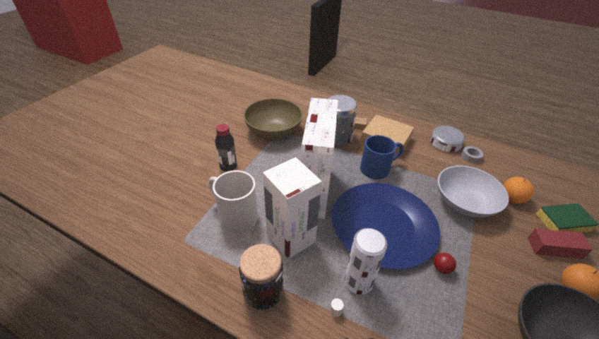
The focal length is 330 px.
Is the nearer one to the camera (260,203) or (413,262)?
(413,262)

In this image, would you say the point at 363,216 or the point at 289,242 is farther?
the point at 363,216

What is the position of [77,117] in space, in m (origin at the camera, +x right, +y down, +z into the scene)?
(-0.655, -0.153, 0.982)

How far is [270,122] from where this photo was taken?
0.982 metres

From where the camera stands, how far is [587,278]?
0.580 m

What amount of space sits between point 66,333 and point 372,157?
50.20 inches

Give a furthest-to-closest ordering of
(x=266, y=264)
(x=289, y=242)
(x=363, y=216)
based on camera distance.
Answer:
(x=363, y=216) → (x=289, y=242) → (x=266, y=264)

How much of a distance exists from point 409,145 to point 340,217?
348 mm

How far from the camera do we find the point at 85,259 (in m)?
1.437

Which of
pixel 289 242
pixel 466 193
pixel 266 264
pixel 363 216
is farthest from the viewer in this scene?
pixel 466 193

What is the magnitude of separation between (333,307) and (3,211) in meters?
1.831

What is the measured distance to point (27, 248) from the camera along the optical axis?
57.77 inches

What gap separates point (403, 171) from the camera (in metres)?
0.848

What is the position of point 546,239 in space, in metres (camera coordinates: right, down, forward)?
(0.493, 0.140, 0.664)

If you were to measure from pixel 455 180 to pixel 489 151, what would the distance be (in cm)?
20.2

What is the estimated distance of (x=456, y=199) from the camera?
777mm

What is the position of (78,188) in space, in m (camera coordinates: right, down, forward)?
(-0.516, 0.044, 0.776)

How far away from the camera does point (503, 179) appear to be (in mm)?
837

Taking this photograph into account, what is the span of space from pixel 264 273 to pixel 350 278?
0.527ft

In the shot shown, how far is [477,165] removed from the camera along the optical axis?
0.874 meters

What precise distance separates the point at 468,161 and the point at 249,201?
0.598 meters

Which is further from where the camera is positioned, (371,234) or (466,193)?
(466,193)

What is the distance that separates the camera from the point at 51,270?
4.582ft
